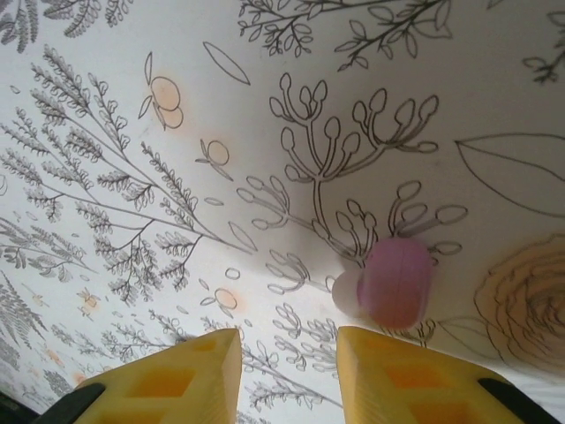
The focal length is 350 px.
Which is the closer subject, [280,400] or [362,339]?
[362,339]

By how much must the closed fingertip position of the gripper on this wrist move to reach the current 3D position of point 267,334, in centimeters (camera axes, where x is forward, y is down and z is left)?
(2.7, 0.7, 0.7)

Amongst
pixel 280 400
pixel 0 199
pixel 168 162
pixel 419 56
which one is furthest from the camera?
pixel 0 199

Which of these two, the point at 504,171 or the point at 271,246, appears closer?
the point at 504,171

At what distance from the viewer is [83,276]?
16.4 cm

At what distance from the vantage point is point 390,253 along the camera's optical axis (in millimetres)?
79

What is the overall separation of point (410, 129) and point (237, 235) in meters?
0.058

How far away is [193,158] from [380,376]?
0.071m

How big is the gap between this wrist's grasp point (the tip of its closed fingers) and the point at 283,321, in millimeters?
19

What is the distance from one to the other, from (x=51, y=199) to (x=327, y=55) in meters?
0.132

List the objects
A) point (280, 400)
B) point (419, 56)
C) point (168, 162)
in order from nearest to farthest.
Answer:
1. point (419, 56)
2. point (168, 162)
3. point (280, 400)

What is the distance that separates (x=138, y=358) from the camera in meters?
0.182

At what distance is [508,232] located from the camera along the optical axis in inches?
2.68

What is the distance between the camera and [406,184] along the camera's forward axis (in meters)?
0.073

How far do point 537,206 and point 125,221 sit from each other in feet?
0.402

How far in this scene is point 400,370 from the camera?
7.1 centimetres

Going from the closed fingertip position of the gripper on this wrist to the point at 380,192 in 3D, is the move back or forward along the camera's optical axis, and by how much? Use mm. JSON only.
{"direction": "back", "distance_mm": 17}

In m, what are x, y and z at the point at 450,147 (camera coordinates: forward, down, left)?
(0.065, -0.012, -0.032)

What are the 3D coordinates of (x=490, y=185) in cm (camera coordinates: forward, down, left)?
(6.5, -0.5, -3.9)

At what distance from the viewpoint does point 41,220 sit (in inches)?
6.12

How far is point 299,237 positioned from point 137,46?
64 mm

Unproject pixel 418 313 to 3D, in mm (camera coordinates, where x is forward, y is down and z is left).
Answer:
(81, 24, -32)

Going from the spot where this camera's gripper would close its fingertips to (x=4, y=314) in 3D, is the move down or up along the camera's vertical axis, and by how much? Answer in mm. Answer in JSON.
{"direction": "down", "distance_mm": 41}

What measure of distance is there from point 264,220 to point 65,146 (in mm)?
80

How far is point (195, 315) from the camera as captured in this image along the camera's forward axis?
5.34 inches

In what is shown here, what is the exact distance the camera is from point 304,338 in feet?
0.368

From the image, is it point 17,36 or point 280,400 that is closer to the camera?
point 17,36
